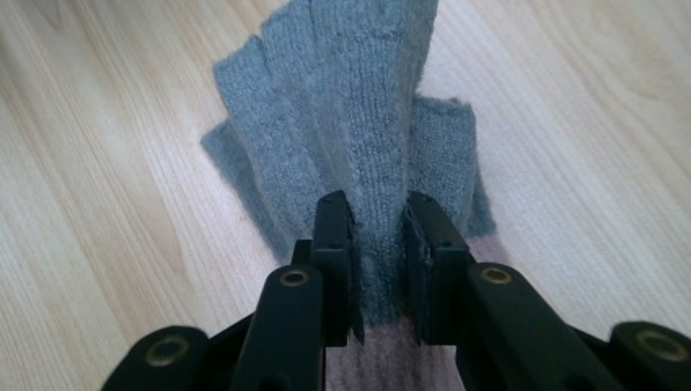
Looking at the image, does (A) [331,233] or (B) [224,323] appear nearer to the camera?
(A) [331,233]

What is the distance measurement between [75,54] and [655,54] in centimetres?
28.6

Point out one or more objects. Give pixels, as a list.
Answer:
- glove [351,98]

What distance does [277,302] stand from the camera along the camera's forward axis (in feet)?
0.205

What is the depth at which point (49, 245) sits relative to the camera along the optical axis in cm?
17.2

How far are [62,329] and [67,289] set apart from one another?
0.019 m

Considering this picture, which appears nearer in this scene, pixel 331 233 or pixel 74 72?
pixel 331 233

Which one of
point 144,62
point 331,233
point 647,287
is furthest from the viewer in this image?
point 144,62

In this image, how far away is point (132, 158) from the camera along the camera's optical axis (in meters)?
0.174

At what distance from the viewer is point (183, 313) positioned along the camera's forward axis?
16.6 cm

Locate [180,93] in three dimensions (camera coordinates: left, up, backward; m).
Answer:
(0.082, 0.051, -0.176)

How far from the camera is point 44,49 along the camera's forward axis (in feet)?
0.597

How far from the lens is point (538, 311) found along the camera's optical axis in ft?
0.193

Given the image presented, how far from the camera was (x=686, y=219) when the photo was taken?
0.159 meters

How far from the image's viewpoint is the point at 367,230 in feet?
0.310

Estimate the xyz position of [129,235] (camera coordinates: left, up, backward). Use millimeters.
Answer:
(104, -20, -171)

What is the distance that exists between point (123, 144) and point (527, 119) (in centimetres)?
19.7

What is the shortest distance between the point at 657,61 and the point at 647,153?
4.5 centimetres
